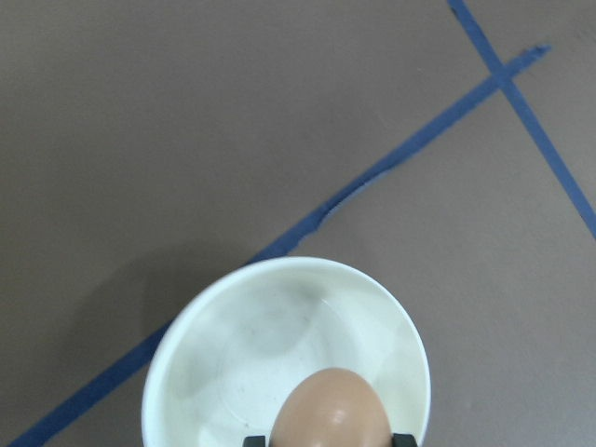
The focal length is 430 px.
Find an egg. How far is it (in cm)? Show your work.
Location: (333, 410)
Endpoints: (281, 407), (383, 407)
Size in the image = 383 - 281 = 102 px
True size ≈ 3.8 cm
Depth = focal length × true size / size in the image = 430 × 3.8 / 102 = 16.0 cm
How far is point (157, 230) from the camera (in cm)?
21.0
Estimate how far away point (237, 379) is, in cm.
21.3
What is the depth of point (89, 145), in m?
0.203
